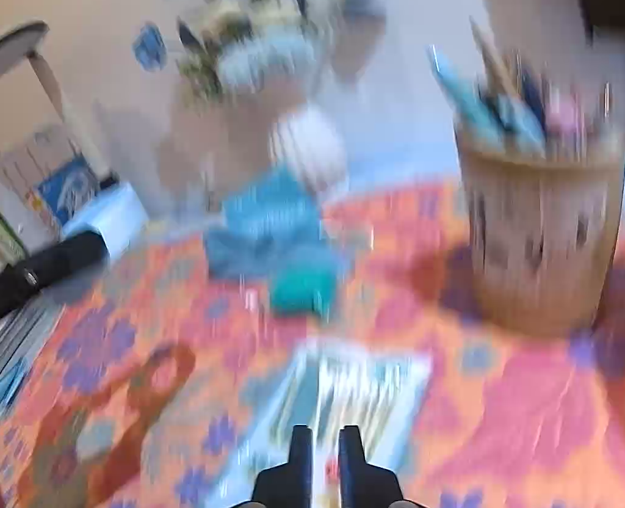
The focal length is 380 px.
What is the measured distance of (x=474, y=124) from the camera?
17.2 centimetres

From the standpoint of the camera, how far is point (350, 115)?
0.50 m

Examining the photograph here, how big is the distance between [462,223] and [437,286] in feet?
0.29

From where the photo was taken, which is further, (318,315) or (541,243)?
(318,315)

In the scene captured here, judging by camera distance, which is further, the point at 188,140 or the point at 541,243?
the point at 188,140

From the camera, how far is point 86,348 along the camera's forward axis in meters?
0.39

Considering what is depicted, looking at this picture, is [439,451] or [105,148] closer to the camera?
[439,451]

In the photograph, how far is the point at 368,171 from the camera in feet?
1.68

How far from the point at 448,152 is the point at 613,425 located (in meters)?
0.43

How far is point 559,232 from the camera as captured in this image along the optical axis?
15.3 cm

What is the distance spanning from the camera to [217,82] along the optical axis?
1.449ft

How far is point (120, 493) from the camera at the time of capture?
0.667 ft

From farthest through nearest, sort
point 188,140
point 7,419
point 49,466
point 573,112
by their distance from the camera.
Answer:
1. point 188,140
2. point 7,419
3. point 49,466
4. point 573,112

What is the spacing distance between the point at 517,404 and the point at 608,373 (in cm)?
6.2

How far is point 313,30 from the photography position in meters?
0.38

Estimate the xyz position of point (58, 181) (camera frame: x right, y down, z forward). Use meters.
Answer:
(-0.434, -0.153, 0.543)

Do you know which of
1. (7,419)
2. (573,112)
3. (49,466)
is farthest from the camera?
(7,419)

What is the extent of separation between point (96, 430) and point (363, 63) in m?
0.51

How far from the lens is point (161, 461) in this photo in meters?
0.22

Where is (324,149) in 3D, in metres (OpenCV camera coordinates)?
(0.013, -0.122, 0.426)

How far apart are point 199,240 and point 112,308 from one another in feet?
0.49

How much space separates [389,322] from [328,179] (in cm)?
23.2

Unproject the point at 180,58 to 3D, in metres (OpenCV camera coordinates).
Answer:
(-0.181, -0.287, 0.461)
